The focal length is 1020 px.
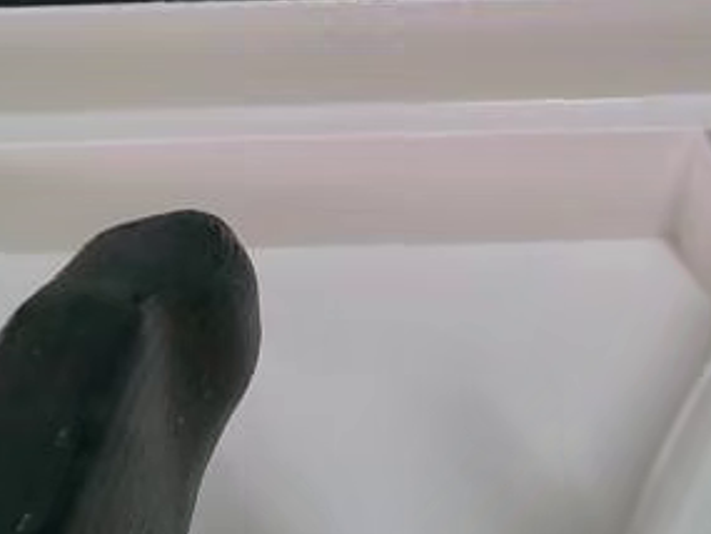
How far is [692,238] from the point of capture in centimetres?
20.7

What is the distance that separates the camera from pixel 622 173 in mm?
211

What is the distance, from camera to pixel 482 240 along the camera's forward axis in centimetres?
22.1

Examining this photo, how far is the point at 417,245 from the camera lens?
22.2 centimetres

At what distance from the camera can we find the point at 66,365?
71 millimetres

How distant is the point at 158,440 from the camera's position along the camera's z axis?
0.247 feet

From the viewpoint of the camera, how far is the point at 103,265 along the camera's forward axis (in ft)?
0.273
